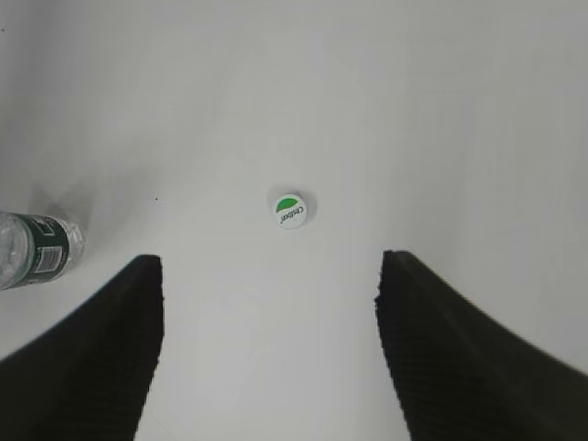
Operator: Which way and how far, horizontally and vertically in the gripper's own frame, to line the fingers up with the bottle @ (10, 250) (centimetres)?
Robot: Left: 18.4 centimetres, down: 11.0 centimetres
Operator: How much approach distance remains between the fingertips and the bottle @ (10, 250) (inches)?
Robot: About 7.9 inches
